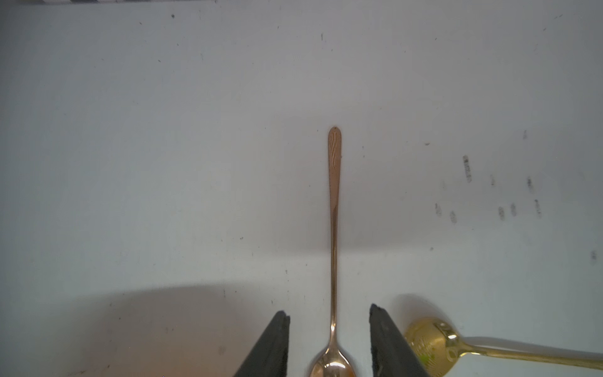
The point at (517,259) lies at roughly 17 centimetres from the camera.
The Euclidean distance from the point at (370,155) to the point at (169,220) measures 18 centimetres.
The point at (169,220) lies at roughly 17 centimetres from the camera.
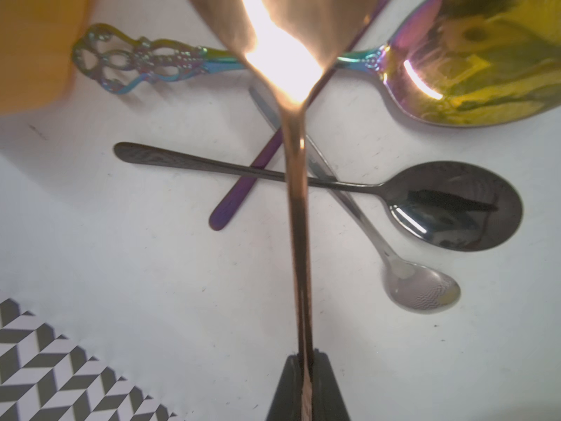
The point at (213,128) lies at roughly 14 centimetres from the camera.
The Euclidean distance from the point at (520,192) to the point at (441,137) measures 5 centimetres.
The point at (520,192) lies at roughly 11 centimetres from the camera.
